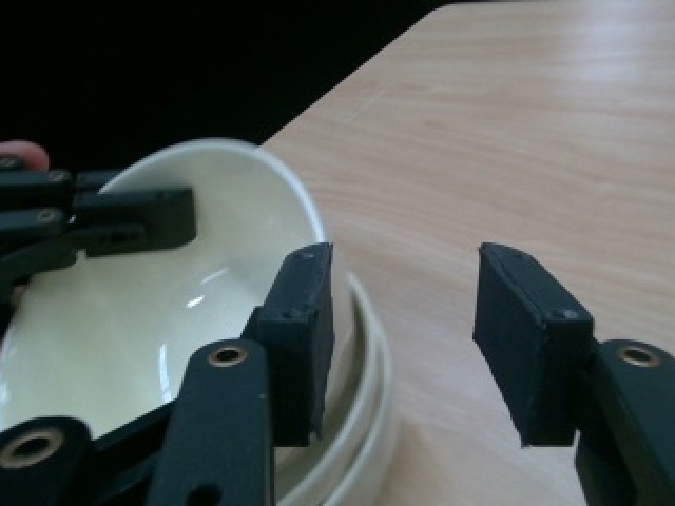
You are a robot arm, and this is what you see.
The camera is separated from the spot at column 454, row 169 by 0.340 metres.
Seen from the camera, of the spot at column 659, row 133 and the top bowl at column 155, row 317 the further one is the spot at column 659, row 133.
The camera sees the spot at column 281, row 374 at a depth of 0.075 metres.
